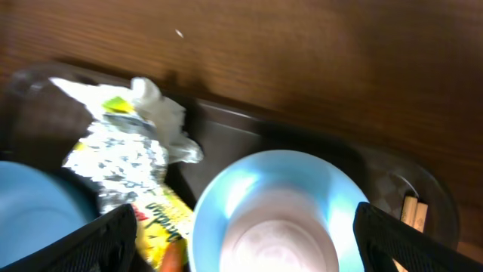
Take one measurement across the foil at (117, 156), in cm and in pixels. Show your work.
True size ≈ 6.9 cm
Opposite edges: (91, 123), (146, 193)
Size in the image = √((146 − 91)² + (193 − 123)²) = 89 px
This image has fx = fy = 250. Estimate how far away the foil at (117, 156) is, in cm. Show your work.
Distance from the camera = focal length × true size ÷ size in the image = 250 × 6.9 ÷ 89 = 19.4 cm
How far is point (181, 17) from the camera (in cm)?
24.4
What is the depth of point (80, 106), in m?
0.242
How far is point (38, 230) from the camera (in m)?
0.228
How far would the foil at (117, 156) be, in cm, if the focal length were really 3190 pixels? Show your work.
Distance from the camera = focal length × true size ÷ size in the image = 3190 × 6.9 ÷ 89 = 247.3 cm
